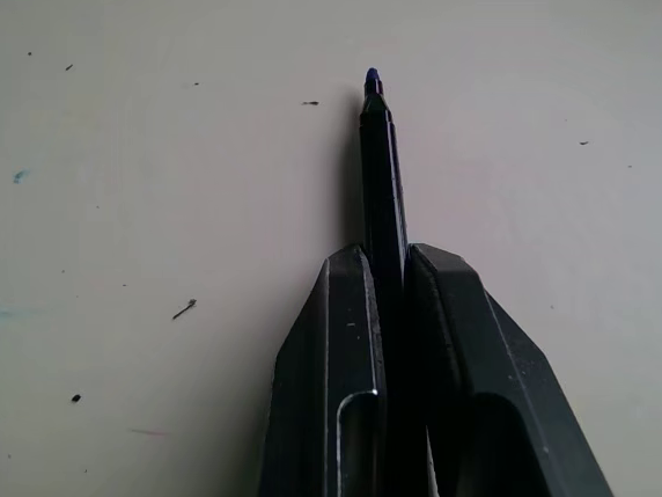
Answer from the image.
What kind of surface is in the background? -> A pale, whitish surface with small specks and marks
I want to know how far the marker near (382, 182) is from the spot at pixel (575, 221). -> approx 0.054 m
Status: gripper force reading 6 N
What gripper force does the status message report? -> 6 N
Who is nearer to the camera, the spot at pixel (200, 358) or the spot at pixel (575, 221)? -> The spot at pixel (200, 358).
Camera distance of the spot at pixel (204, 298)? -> The spot at pixel (204, 298) sits about 0.103 m away.
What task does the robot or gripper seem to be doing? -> It seems to be gripping a marker, perhaps to draw or write with it.
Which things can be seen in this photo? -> A marker, black gripper jaws, dark specks and faint coloured marks
